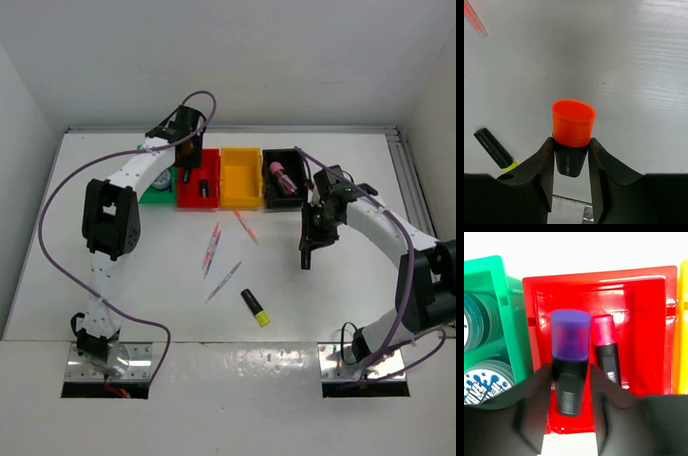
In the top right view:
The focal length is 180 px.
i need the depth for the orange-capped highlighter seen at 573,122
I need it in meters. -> Roughly 0.11 m.
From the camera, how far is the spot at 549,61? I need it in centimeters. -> Roughly 20 cm.
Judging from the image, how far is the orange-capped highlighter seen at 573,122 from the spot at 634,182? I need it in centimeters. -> Roughly 7 cm.
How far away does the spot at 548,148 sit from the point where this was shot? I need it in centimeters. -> Roughly 12 cm.
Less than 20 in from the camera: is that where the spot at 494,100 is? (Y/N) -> Y.
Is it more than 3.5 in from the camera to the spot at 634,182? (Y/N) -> N.
